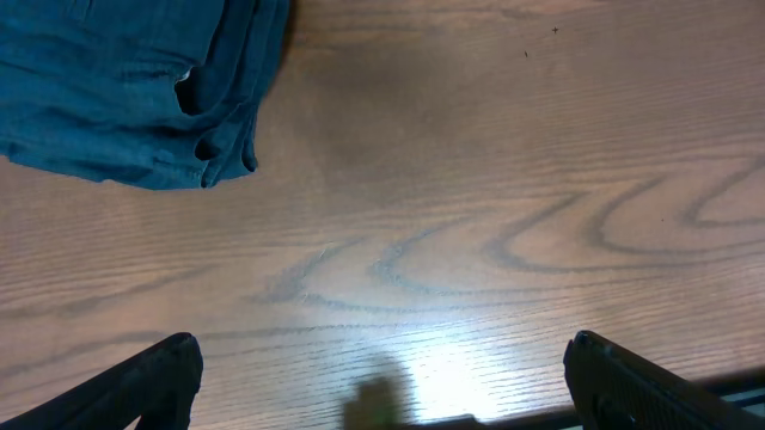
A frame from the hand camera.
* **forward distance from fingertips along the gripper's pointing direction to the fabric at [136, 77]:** 8 in.
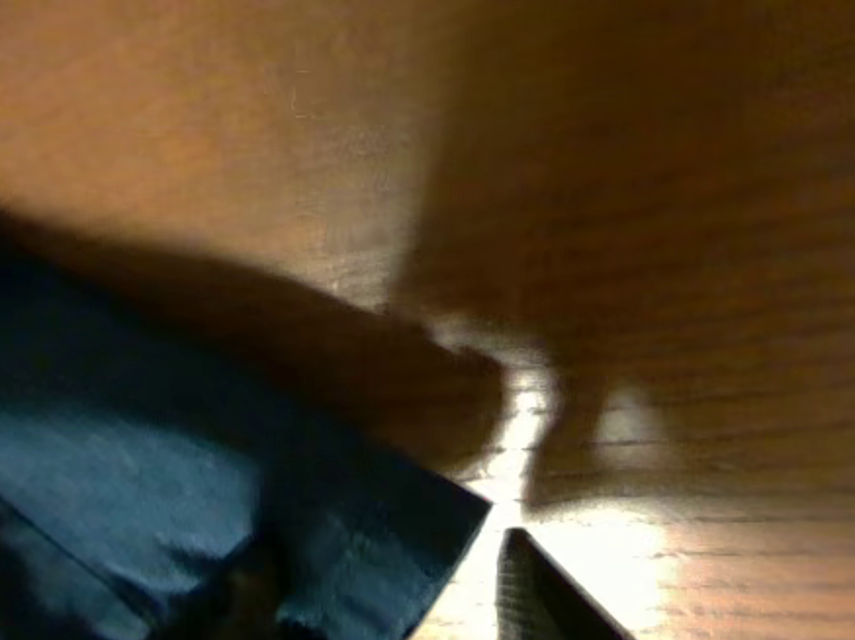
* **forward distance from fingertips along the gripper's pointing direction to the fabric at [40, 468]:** 1 in.
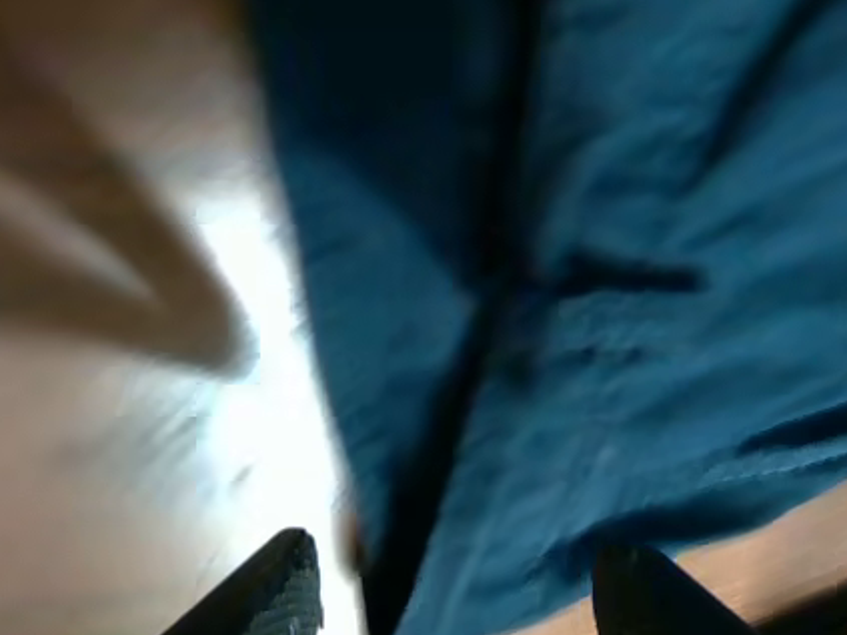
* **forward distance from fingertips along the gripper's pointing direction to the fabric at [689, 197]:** 2 in.
